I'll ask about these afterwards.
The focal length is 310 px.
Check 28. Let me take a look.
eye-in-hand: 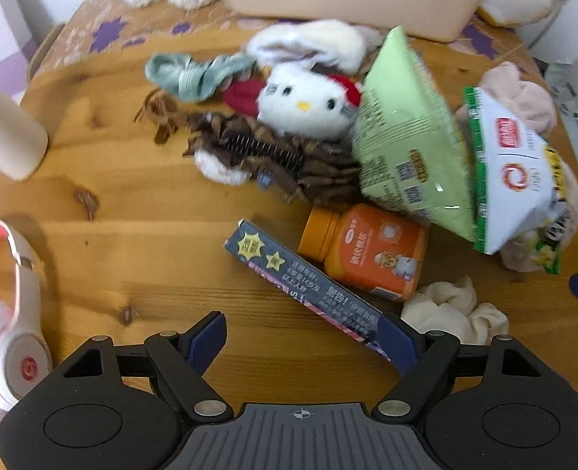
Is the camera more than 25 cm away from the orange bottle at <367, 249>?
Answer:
no
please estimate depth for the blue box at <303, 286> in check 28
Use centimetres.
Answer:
20.3 cm
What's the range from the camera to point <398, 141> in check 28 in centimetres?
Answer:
16.1 cm
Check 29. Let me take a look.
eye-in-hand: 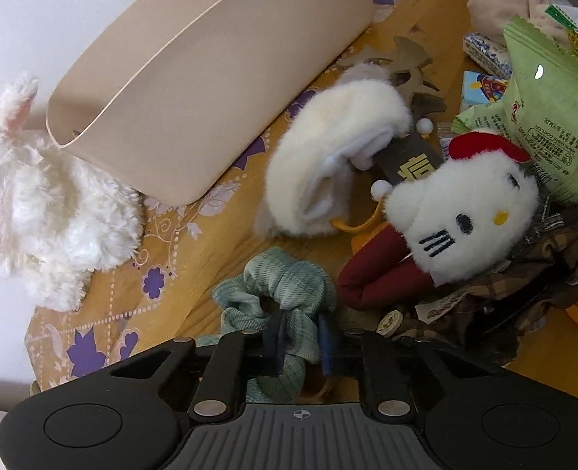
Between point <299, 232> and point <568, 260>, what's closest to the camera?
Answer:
point <568, 260>
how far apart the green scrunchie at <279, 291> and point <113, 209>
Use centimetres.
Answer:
16.8 cm
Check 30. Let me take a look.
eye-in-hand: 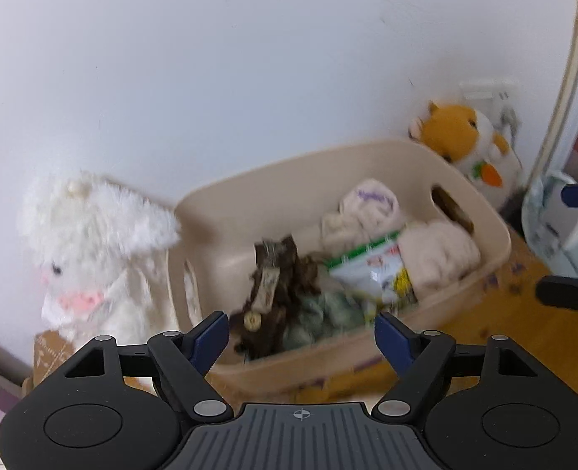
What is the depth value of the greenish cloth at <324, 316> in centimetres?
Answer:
30.4 cm
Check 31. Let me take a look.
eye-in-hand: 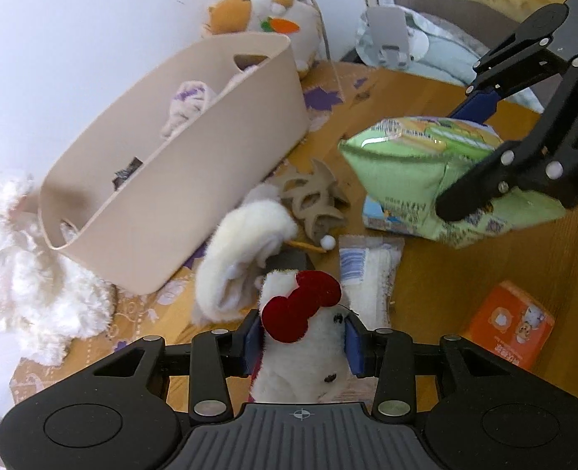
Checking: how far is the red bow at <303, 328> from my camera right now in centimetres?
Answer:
12.6 cm
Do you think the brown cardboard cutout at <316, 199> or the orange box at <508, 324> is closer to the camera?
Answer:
the orange box
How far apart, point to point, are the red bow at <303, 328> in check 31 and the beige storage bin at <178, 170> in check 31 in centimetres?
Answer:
16.9 cm
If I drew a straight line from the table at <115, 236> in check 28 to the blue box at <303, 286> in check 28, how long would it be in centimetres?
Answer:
16.2 cm
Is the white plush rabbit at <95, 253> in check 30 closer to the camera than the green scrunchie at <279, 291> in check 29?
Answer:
no
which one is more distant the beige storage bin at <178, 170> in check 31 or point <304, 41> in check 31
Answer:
point <304, 41> in check 31
